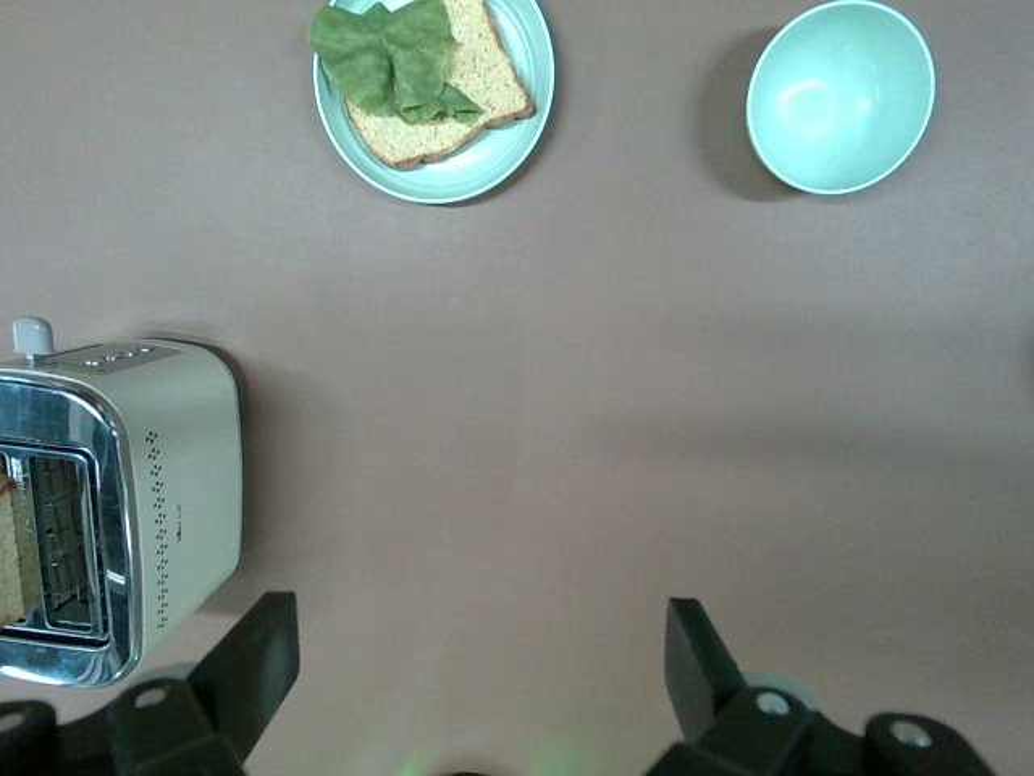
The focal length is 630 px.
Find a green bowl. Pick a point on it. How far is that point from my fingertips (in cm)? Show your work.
Where the fingertips would meet: pixel (482, 631), depth ≈ 16.4 cm
Green bowl: pixel (842, 84), depth ≈ 50.3 cm
Ahead = object depth − fingertip depth = 50.3 − 16.4 = 33.9 cm
Right of the fingertips ≈ 27.0 cm
Down from the fingertips ≈ -31.3 cm
Distance = √(ahead² + right² + down²) = √(33.9² + 27.0² + (-31.3)²) = 53.5 cm
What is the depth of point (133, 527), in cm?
45.5
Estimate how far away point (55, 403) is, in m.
0.427
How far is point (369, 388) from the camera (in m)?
0.599
